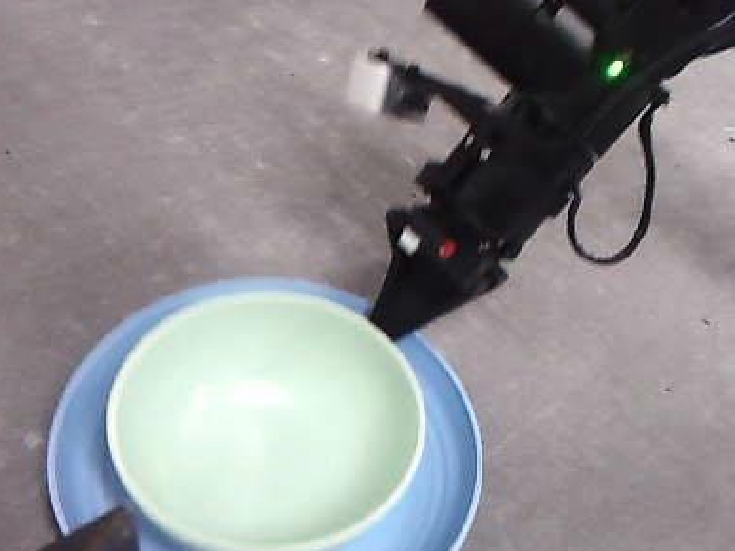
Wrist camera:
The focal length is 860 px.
the bowl near 266,417 z distance from camera	443 mm.
the plate near 407,529 range from camera	415 mm.
range the plate near 407,529 to the bowl near 266,417	91 mm.
the spot at pixel 680,213 z-depth	669 mm.
depth to the spot at pixel 392,145	663 mm.
depth to the spot at pixel 686,27	361 mm.
the spot at pixel 35,527 depth estimate	404 mm.
depth of the spot at pixel 363,550	404 mm.
